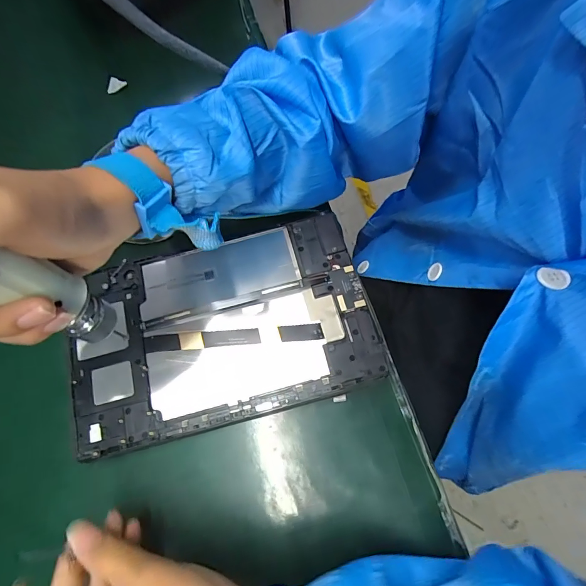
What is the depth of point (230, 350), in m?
0.287
